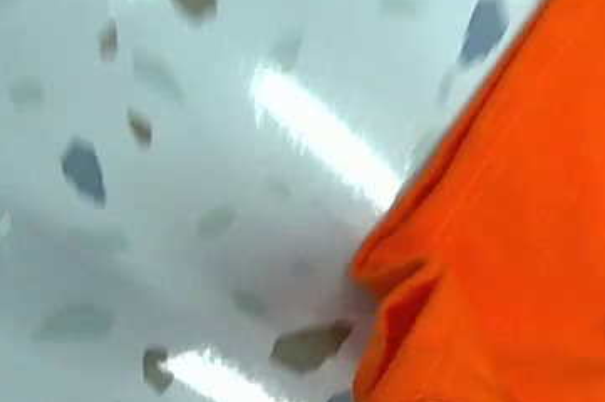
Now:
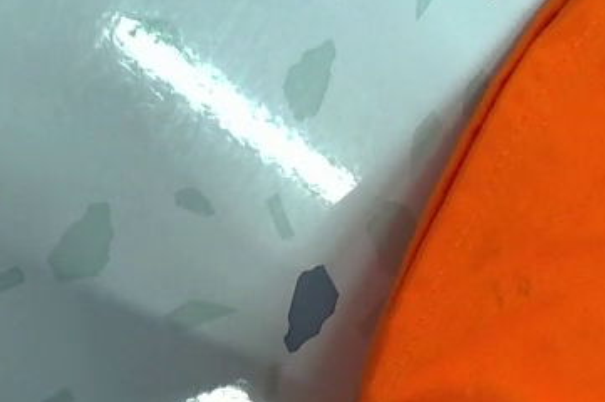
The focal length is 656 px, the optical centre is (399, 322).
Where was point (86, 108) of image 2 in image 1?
out of view
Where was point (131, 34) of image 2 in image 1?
out of view
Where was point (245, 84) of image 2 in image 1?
out of view
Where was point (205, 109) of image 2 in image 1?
out of view
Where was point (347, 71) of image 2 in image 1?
out of view
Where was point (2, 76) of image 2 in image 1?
out of view
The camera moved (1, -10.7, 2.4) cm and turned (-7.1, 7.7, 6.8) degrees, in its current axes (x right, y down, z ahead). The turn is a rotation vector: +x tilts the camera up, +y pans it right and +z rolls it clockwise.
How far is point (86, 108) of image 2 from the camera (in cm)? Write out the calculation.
In image 1: out of view, so can't triangulate
Estimated depth: about 11.8 cm
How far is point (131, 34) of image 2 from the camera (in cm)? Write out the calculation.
In image 1: out of view, so can't triangulate
Estimated depth: about 11.8 cm
